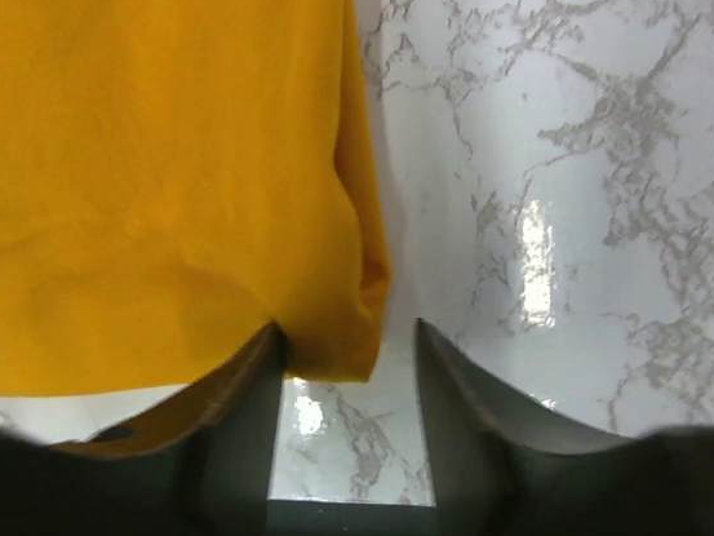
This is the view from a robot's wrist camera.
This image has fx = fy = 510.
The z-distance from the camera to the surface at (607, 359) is 5.7 inches.
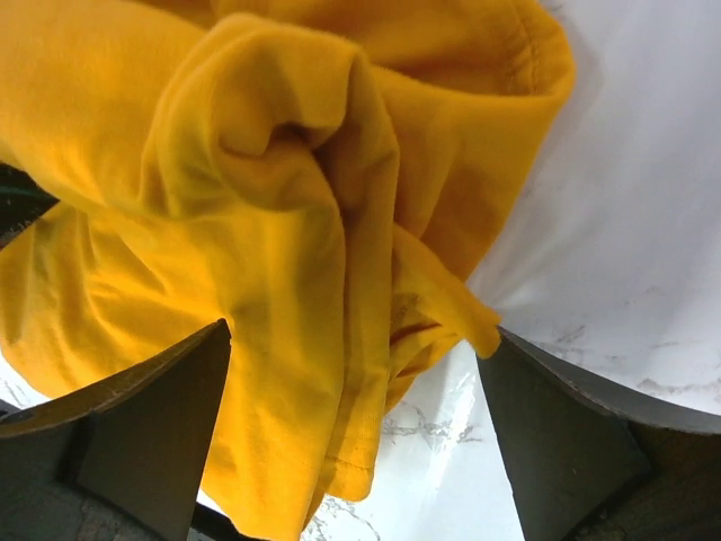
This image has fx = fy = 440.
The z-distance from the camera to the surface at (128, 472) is 3.3 inches.
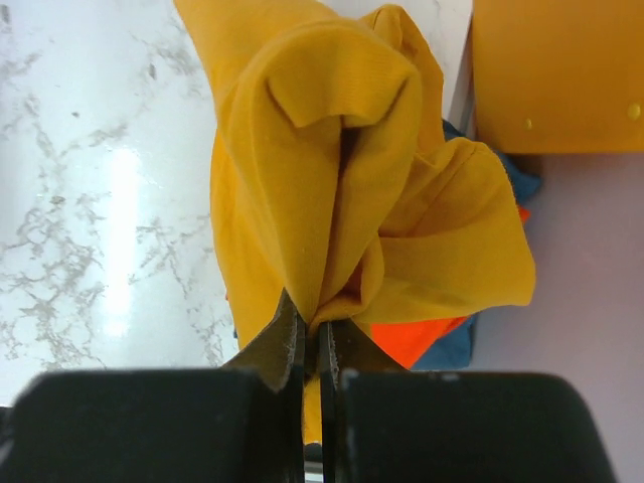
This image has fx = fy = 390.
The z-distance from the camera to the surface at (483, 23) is 13.6 inches.
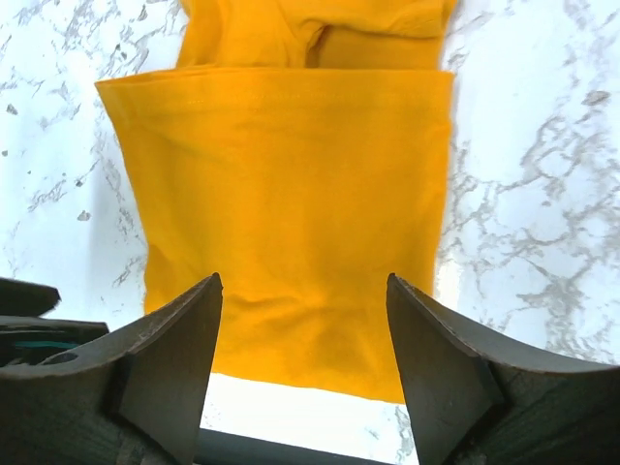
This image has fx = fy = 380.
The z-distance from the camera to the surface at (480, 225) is 8.8 inches.
